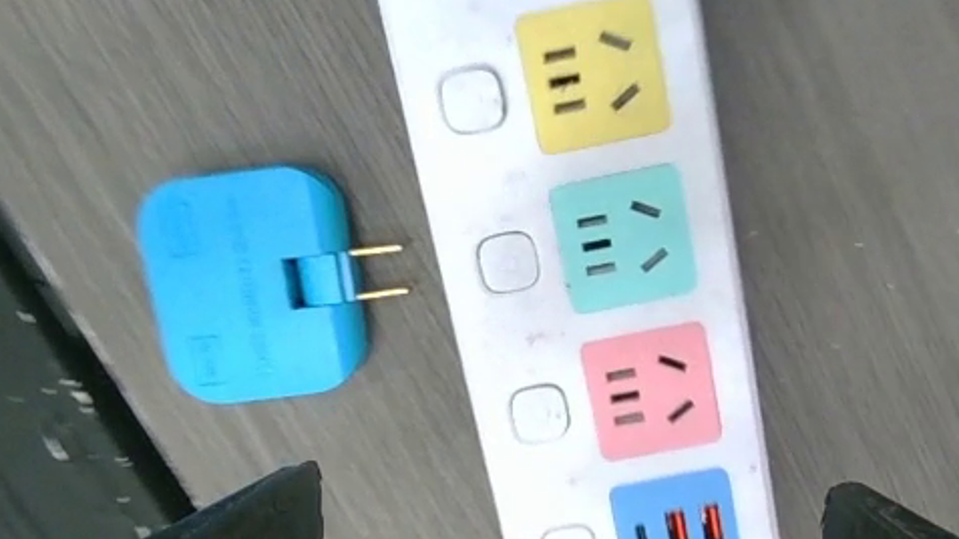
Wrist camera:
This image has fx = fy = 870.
(1) Which lateral direction in the image, right or left, should the blue plug @ (258, 296) be shifted to align with the gripper?
Solution: Right.
(2) In the picture, would the blue plug @ (258, 296) be moved right or left to get to the white USB strip @ (535, 3)?
Solution: Right.
(3) Moving forward 2.4 in, would the gripper's fingertips stop short of the blue plug @ (258, 296)?
Solution: Yes.
(4) The blue plug @ (258, 296) remains still. In the picture, must the white USB strip @ (535, 3) travel down or up to get to it?
Solution: Down.
(5) Will moving the gripper forward by 9 in undershoot the white USB strip @ (535, 3) at the fingertips?
Solution: No.
